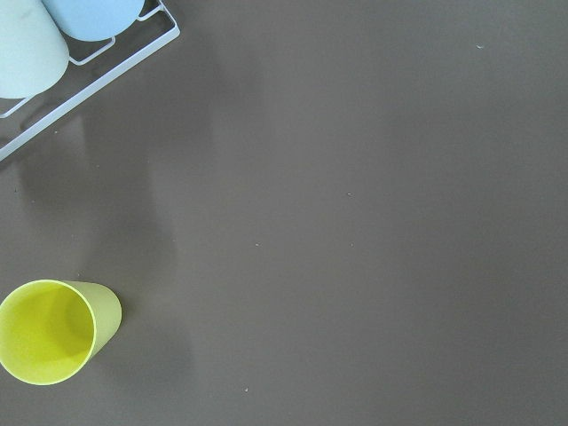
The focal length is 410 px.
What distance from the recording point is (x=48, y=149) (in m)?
0.389

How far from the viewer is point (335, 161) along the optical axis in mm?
397

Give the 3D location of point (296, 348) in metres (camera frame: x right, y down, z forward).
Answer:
(0.012, 0.123, 0.383)

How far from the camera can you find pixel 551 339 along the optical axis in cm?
39.2

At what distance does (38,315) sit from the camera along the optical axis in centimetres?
34.2

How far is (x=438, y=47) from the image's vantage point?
1.341 ft

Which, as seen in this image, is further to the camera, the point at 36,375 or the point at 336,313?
the point at 336,313

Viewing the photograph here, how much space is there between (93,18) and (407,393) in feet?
1.351

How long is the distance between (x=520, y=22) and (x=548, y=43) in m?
0.034

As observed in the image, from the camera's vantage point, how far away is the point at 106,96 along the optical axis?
0.395 meters

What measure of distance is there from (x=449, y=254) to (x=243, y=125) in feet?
0.762

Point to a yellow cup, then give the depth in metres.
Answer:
(44, 331), 0.345 metres

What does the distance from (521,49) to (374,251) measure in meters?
0.252

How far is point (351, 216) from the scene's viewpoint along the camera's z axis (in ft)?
1.291

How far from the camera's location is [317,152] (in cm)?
39.7

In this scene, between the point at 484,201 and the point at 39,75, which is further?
the point at 484,201

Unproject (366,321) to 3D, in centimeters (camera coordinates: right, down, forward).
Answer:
(7.6, 10.0, 38.7)
